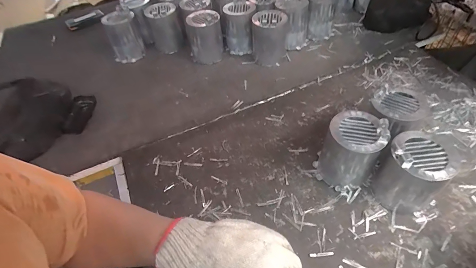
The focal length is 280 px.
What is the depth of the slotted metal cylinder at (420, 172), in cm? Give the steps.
Endpoints: (430, 134), (390, 210)
Actual size ≈ 13.4 cm
Apparent size = √((430 − 390)² + (210 − 134)²) = 86 px
Distance from the camera = focal length × actual size / apparent size = 280 × 13.4 / 86 = 43.6 cm
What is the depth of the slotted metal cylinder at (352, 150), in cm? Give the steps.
Endpoints: (367, 112), (337, 190)
Actual size ≈ 14.3 cm
Apparent size = √((367 − 337)² + (190 − 112)²) = 84 px
Distance from the camera = focal length × actual size / apparent size = 280 × 14.3 / 84 = 47.7 cm
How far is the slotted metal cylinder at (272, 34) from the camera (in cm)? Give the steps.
Endpoints: (269, 9), (269, 66)
Actual size ≈ 15.2 cm
Apparent size = 66 − 9 = 57 px
Distance from the camera = focal length × actual size / apparent size = 280 × 15.2 / 57 = 74.7 cm
